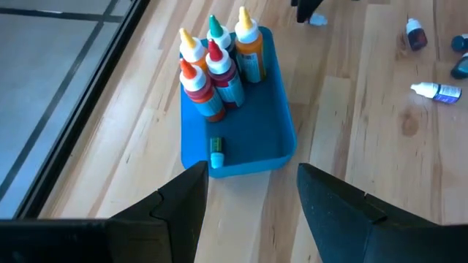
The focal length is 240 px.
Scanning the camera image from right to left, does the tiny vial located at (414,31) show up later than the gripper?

no

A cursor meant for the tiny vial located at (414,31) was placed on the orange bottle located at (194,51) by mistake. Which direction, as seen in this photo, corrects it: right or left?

right

